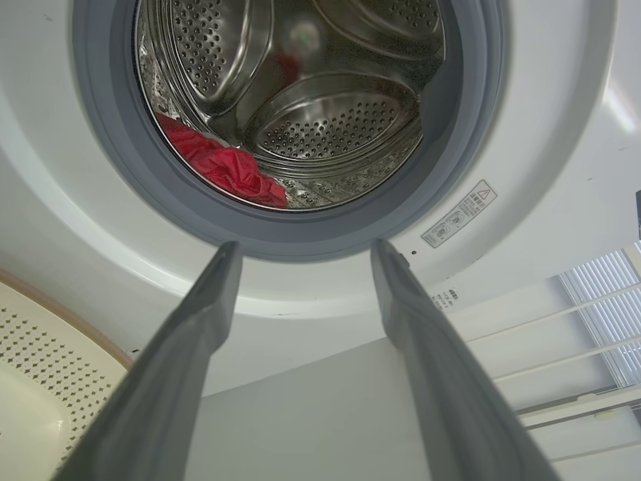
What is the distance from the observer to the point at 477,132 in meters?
0.279

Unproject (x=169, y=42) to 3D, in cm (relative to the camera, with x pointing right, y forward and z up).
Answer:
(-27.9, 58.3, 36.7)

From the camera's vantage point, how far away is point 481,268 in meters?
0.355

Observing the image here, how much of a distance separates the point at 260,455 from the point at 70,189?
25.18 inches

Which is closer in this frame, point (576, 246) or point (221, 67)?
point (576, 246)

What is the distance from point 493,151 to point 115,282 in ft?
1.406

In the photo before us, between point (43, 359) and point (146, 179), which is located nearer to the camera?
point (146, 179)

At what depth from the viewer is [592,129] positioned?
0.259 m

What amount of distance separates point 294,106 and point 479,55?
1.541 feet

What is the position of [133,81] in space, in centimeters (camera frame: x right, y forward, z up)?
(-19.6, 33.0, 16.6)

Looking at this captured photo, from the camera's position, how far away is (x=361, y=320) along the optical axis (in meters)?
0.414

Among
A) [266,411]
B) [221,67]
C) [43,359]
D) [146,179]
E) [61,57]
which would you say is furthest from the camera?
[266,411]

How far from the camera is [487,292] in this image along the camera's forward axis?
0.380 m

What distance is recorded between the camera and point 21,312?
1.182 feet

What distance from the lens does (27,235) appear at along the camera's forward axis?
13.47 inches

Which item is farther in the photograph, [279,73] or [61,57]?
[279,73]

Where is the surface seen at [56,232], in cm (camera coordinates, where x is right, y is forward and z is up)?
(-28.2, 33.8, 0.9)

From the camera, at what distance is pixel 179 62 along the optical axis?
0.602m

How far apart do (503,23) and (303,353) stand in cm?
42.9

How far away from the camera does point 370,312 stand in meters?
0.405

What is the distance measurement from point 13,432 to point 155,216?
1.116ft

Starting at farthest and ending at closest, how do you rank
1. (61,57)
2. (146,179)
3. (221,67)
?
(221,67), (146,179), (61,57)

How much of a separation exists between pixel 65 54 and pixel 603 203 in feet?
1.598
